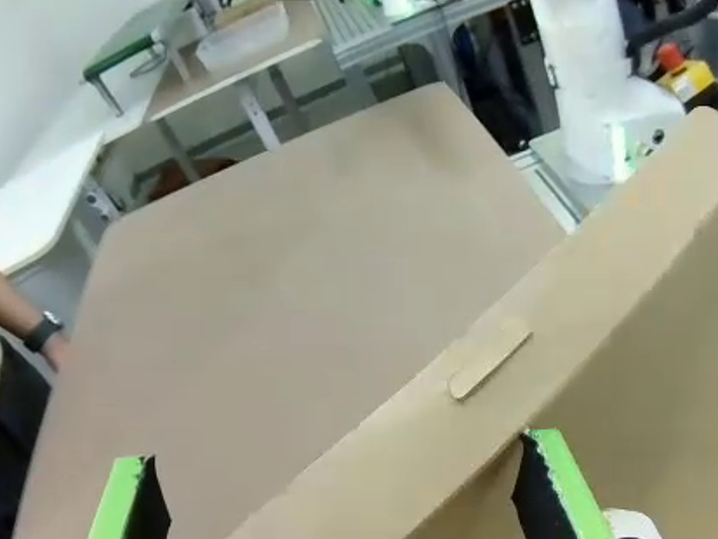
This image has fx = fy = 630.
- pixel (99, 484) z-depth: 52.6cm
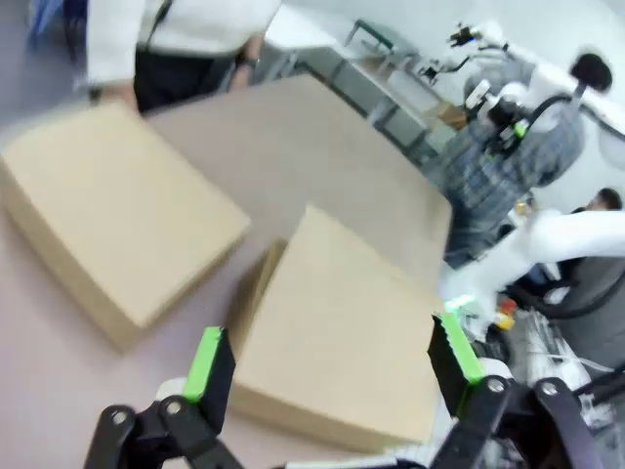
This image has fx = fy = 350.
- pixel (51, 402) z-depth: 23.0cm
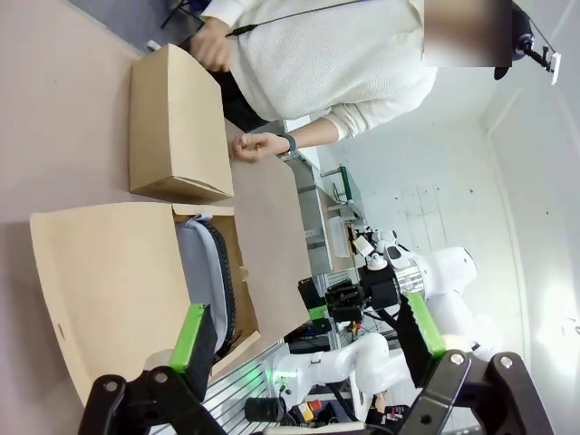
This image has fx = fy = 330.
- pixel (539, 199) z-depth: 234.0cm
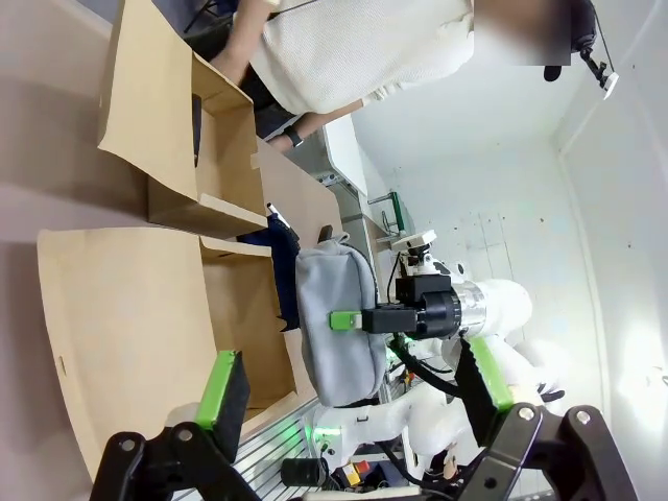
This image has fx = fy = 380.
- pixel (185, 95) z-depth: 43.7cm
